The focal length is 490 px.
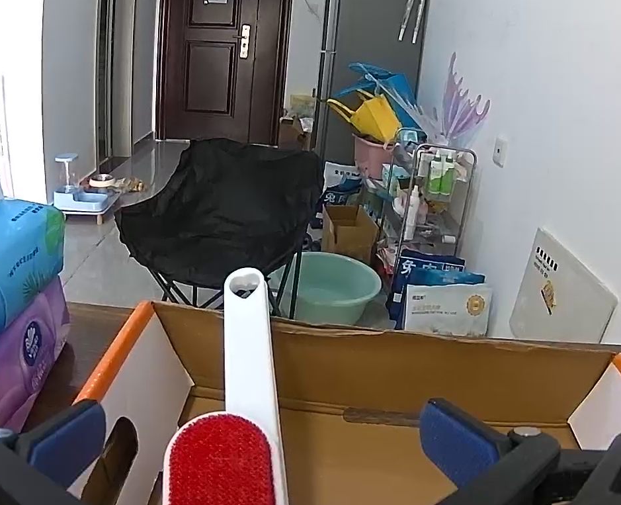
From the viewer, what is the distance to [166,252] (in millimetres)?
1352

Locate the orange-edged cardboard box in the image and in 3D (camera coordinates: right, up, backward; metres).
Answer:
[399,363], at (0.057, -0.069, -0.304)

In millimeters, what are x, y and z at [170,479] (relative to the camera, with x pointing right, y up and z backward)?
(-60, -100, -195)

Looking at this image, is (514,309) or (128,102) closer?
(514,309)

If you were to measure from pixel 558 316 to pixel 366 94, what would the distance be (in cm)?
170.6

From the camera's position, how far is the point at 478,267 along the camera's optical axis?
172.7cm

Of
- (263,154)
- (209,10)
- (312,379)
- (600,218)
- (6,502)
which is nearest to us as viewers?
(6,502)

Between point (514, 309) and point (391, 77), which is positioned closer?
point (514, 309)

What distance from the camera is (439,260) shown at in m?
1.835

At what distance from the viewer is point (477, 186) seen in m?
1.803

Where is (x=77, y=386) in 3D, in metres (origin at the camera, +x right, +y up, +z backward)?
(-0.163, -0.093, -0.310)

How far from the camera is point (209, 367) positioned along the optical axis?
1.011 ft

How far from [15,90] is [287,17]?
2629mm

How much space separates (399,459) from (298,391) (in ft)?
0.261

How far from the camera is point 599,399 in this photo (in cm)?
29.8

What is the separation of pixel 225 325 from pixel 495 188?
5.111ft

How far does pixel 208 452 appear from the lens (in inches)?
8.05

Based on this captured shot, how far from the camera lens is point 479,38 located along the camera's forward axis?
5.948ft
